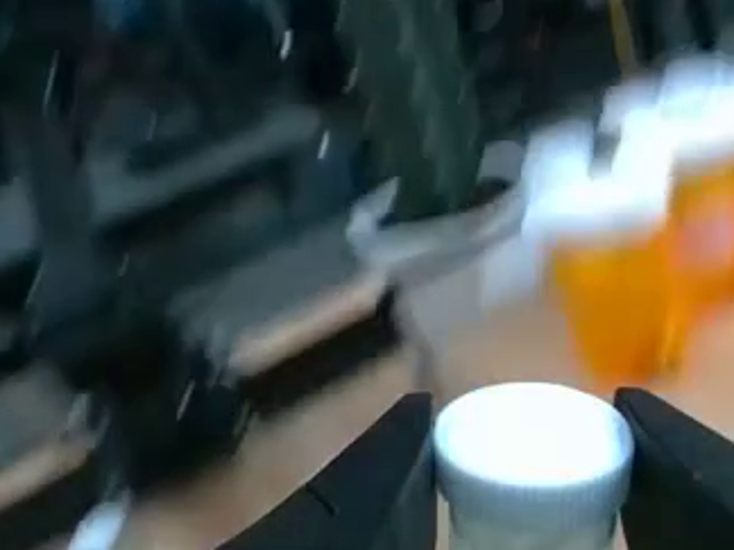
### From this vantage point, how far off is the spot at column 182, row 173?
About 97.4 cm.

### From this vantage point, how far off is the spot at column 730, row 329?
About 24.3 cm.

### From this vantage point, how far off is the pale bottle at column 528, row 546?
About 9.0 cm.

